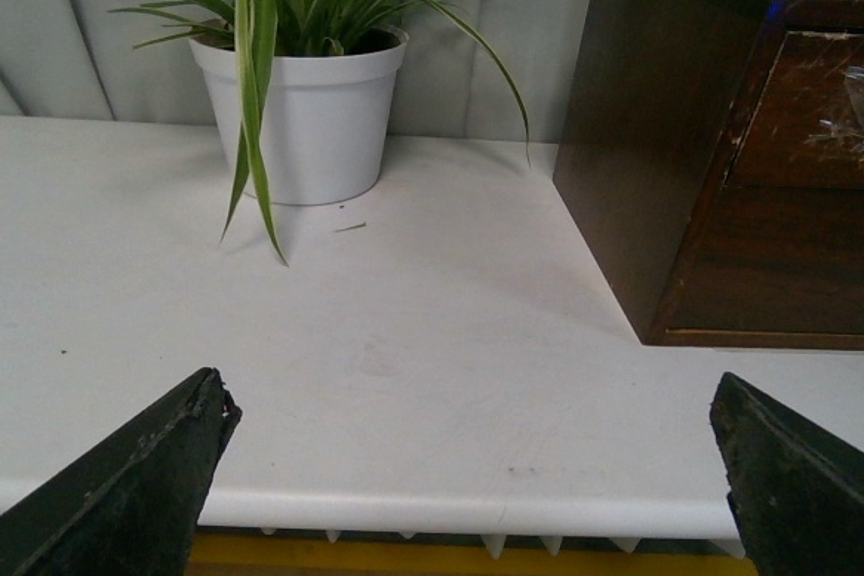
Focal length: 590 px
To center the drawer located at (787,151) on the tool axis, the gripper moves 0.20 metres right and 0.03 metres down.
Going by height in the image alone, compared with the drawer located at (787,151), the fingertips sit lower.
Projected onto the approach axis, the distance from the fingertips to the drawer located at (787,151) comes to 0.23 metres.
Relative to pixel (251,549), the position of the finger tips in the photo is higher.
